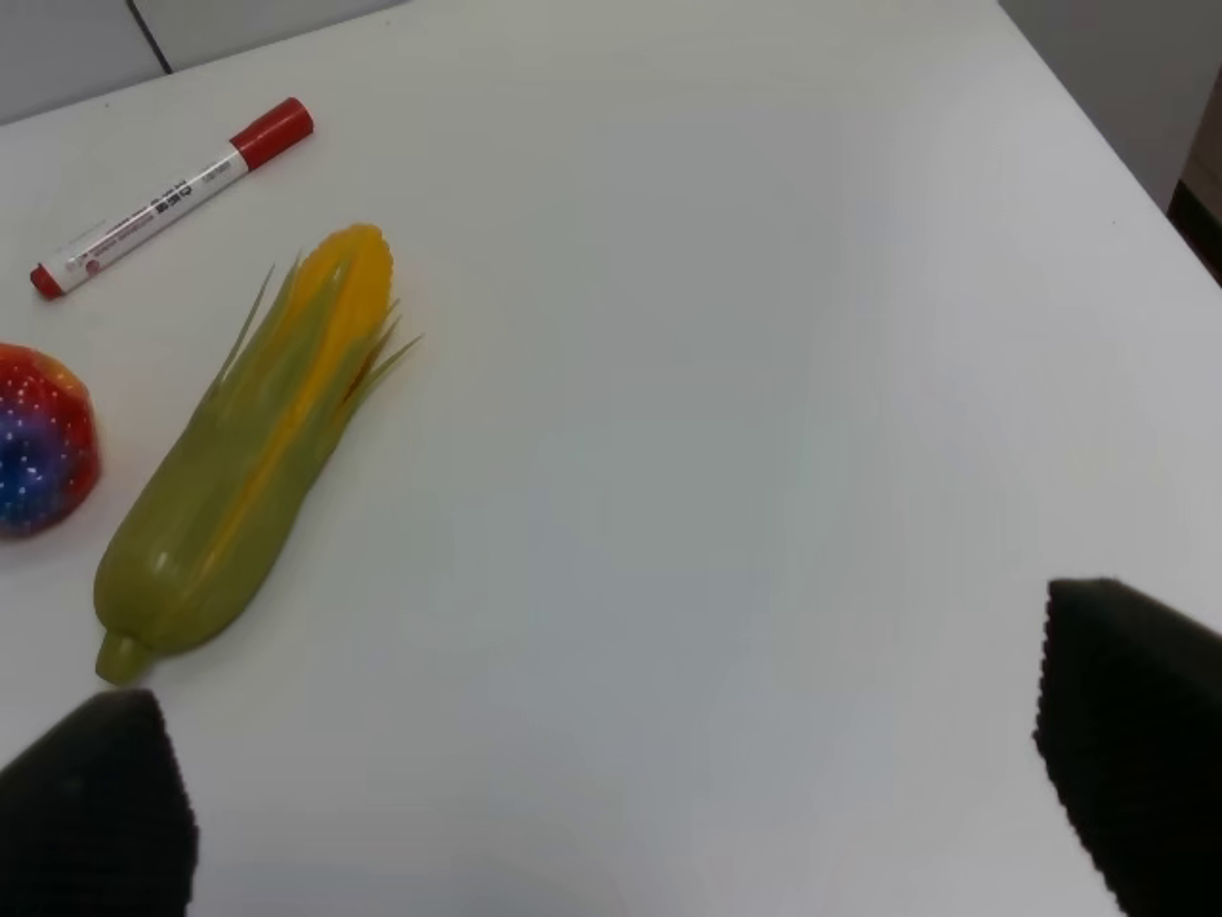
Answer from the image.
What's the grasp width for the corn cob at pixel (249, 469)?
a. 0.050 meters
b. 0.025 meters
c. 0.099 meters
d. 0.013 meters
a
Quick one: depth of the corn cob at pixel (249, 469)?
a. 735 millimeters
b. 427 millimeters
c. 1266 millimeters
b
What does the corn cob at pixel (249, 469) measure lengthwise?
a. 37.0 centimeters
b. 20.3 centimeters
b
